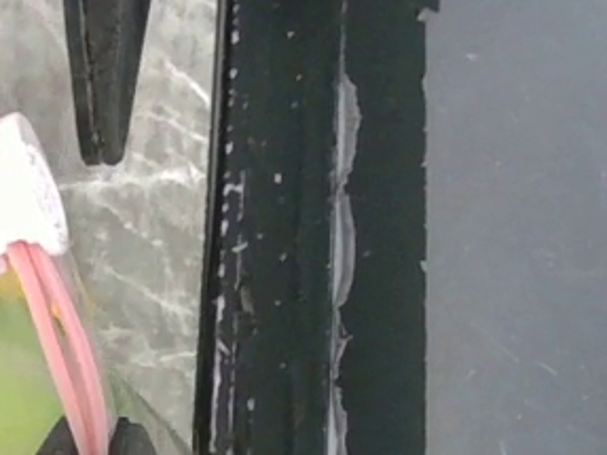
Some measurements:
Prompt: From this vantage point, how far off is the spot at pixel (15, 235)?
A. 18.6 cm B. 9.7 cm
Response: B

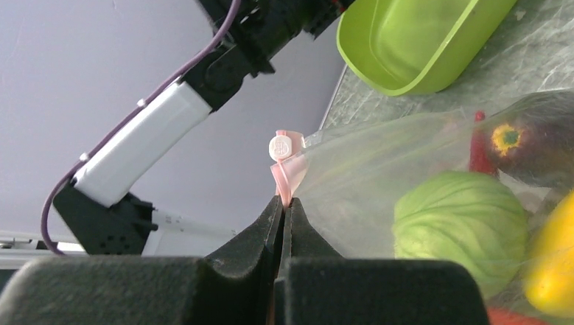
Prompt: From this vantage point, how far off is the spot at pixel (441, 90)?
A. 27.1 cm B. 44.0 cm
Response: B

